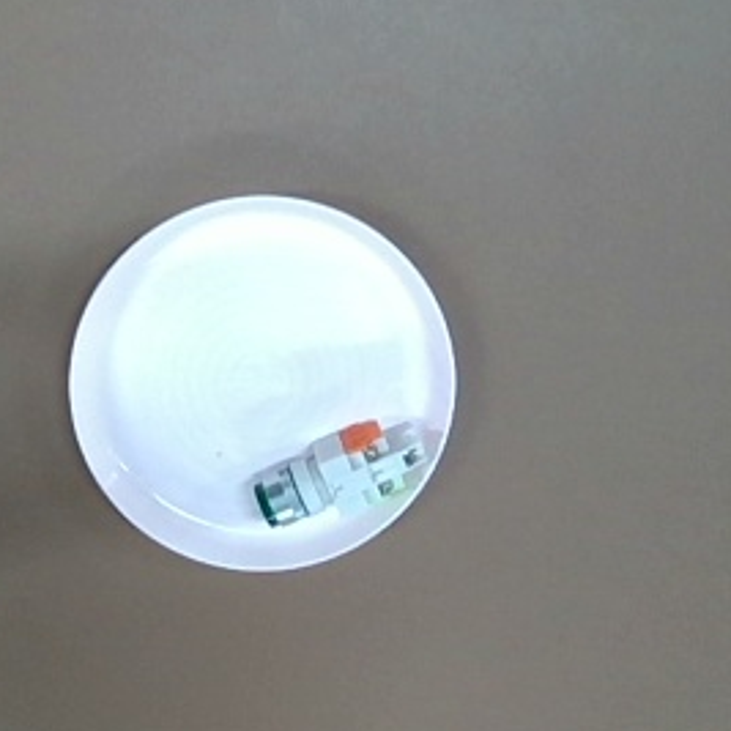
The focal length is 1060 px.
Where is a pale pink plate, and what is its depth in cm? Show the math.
Position in the image: (228, 354)
Edges: (69, 384), (458, 384)
Size in the image = 458 − 69 = 389 px
Real size ≈ 18.7 cm
Depth = focal length × real size / size in the image = 1060 × 18.7 / 389 = 51.0 cm
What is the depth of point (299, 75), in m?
0.484
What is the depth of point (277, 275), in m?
0.503
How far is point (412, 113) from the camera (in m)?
0.488
